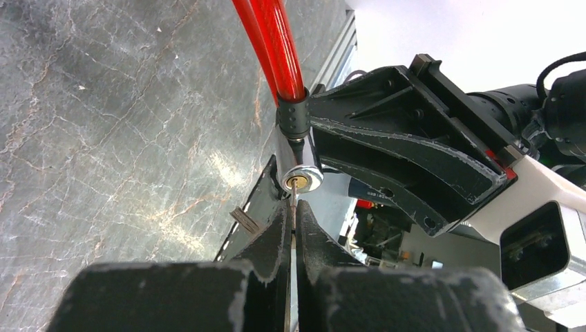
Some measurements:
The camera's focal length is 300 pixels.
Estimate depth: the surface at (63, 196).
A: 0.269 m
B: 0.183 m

B

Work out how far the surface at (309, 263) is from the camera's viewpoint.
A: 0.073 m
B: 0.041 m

A

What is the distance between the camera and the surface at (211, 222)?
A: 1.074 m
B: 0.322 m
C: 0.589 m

B

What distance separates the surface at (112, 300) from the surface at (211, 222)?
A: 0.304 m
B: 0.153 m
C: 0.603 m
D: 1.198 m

A

